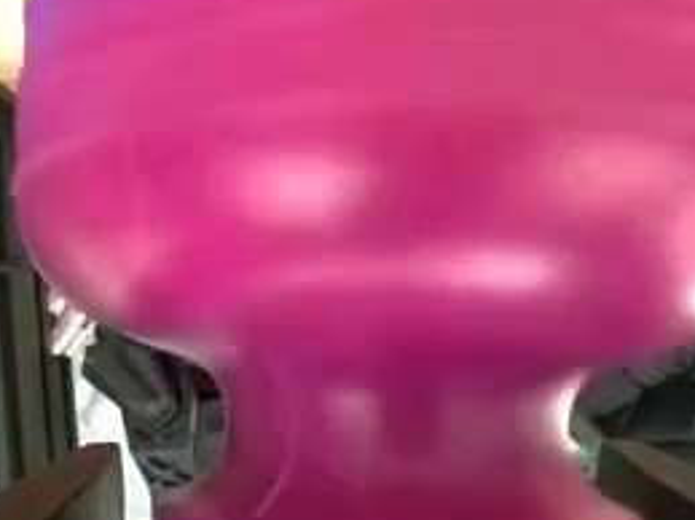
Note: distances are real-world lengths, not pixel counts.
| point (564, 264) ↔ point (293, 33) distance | 27 millimetres. |
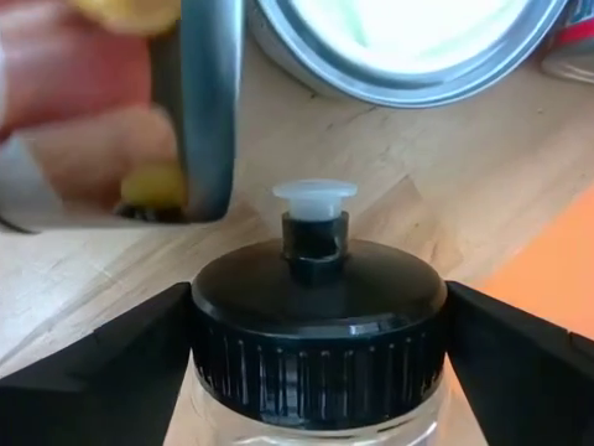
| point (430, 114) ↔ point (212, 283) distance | 91 millimetres. |
